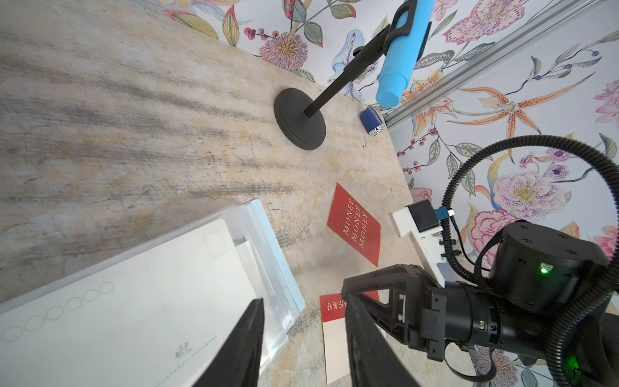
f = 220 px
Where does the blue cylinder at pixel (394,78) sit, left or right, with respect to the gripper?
right

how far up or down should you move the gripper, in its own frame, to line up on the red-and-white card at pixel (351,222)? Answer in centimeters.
down: 14.6 centimeters

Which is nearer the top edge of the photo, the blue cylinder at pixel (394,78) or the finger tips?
the blue cylinder at pixel (394,78)

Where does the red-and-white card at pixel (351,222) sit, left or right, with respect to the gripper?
right

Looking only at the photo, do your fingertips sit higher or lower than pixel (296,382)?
higher

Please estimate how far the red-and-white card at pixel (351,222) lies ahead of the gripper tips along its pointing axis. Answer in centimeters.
27.1 centimeters

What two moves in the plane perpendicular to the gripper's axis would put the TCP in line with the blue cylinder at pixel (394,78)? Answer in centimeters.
right: 8.8 centimeters / up: 8.2 centimeters

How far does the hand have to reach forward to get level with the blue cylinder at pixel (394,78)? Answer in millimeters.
179 millimeters

